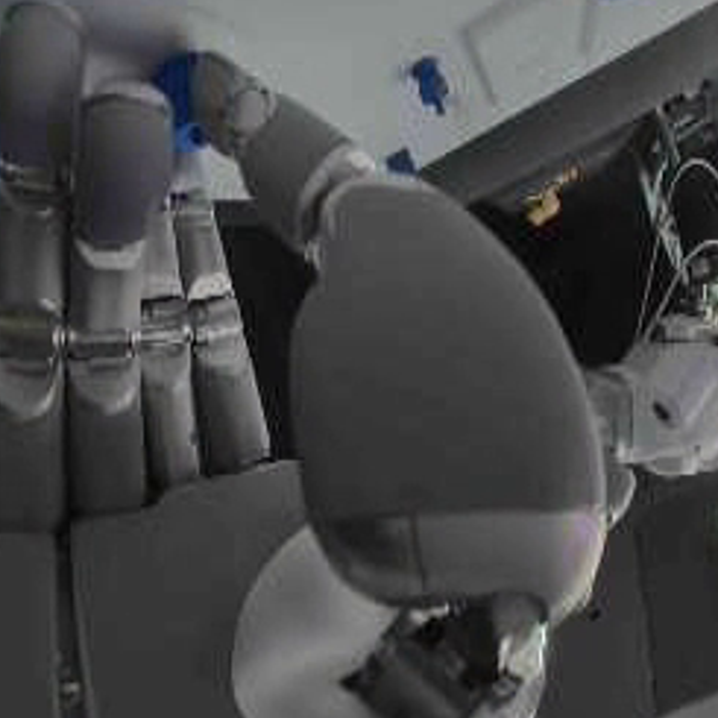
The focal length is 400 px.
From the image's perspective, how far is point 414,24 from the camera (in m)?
0.128

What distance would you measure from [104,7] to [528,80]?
0.234m

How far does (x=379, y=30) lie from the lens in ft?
0.403

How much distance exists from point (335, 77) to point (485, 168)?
0.361 meters

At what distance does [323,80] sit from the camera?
0.143m

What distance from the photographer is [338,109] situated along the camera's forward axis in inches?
6.79

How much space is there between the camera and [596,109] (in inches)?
15.02

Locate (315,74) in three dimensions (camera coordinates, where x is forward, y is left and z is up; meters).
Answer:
(0.136, 0.014, 0.088)

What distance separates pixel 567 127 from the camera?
409 millimetres

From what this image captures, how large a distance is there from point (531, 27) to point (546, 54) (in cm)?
4.5

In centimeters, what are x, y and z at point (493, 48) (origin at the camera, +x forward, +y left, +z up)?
(15.4, -6.7, 10.8)

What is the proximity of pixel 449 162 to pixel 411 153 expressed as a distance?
102mm

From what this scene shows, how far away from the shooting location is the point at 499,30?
141mm

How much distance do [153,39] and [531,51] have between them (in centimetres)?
18.3

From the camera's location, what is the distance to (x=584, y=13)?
6.12 inches

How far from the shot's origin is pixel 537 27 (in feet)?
0.495

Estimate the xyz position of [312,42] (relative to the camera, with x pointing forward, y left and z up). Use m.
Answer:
(0.114, 0.013, 0.085)
